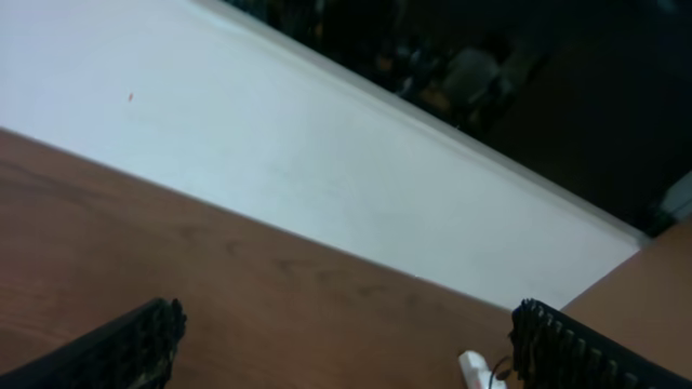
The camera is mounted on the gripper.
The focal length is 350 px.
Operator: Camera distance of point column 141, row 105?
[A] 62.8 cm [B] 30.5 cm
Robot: [A]
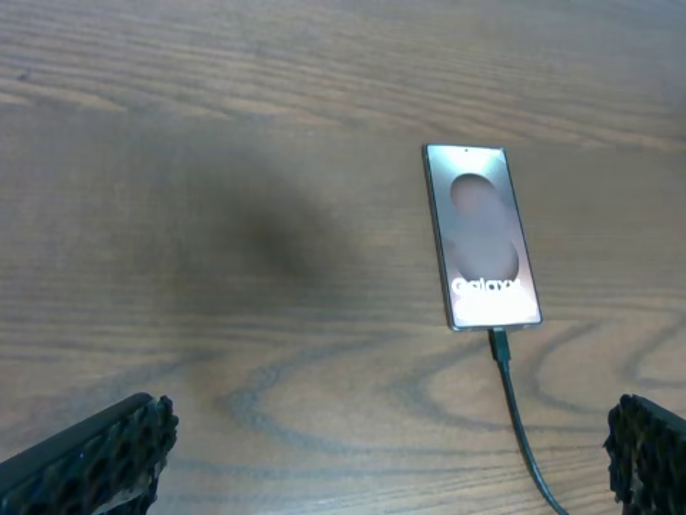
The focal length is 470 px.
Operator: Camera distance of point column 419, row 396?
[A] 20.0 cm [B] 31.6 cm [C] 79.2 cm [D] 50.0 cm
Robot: [B]
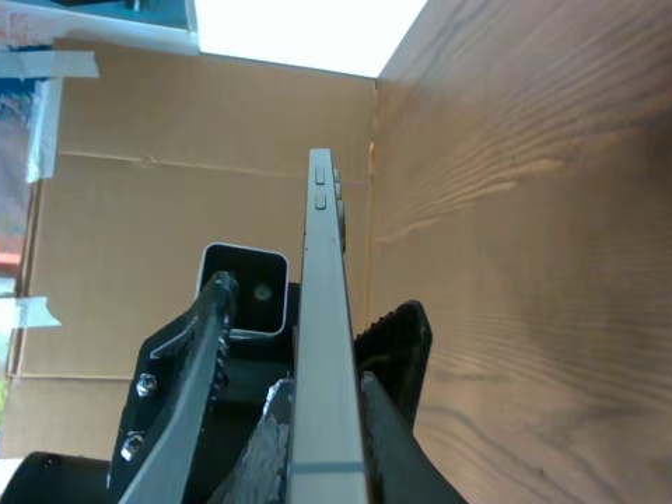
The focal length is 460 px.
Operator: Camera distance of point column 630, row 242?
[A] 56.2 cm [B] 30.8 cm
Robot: [B]
